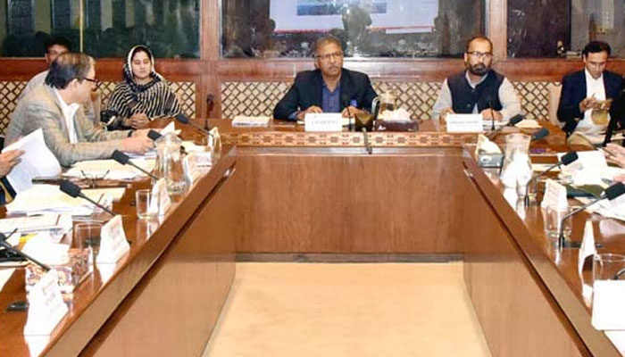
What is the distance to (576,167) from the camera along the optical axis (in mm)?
3727

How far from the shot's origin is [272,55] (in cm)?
774

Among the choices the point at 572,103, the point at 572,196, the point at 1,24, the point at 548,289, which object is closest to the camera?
the point at 548,289

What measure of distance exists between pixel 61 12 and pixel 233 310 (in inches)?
166

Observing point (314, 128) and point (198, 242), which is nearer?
point (198, 242)

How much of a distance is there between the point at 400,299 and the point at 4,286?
2713 millimetres

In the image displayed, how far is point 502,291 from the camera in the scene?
3.44 meters

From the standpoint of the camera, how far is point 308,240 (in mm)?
5121

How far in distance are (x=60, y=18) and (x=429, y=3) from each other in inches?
115

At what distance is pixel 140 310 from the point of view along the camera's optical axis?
99.7 inches

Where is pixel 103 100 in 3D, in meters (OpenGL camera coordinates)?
(-1.62, 0.60, -7.61)

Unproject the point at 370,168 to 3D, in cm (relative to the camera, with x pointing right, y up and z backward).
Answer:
(30, 5, -506)

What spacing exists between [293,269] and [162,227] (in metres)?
2.24

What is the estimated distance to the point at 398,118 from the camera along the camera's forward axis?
16.9ft

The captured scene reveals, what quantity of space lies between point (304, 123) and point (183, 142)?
0.91 m

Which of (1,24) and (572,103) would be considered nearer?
(572,103)

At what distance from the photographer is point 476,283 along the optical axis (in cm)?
423

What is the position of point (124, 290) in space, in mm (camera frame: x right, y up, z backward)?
(-448, -267, -2348)

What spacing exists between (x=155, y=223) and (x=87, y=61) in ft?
5.10

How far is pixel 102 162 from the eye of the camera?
4.03m

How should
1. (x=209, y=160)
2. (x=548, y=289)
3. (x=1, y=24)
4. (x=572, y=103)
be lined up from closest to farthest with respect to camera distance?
(x=548, y=289)
(x=209, y=160)
(x=572, y=103)
(x=1, y=24)

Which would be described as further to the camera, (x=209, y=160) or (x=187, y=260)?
(x=209, y=160)

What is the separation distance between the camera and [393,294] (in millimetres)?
4660
